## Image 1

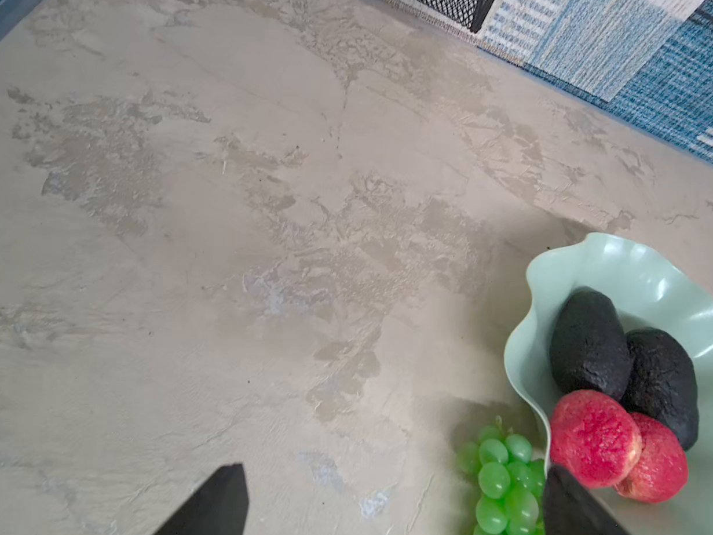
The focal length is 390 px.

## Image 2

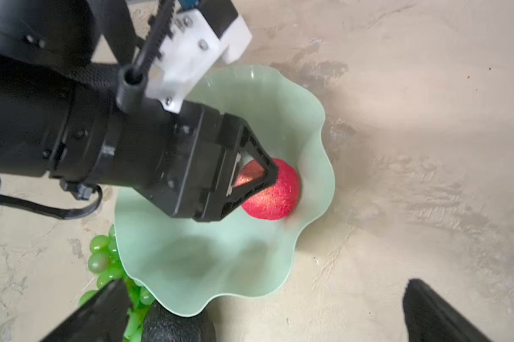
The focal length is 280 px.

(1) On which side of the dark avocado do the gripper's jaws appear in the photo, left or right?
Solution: right
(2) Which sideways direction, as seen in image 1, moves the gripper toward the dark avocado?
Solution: right
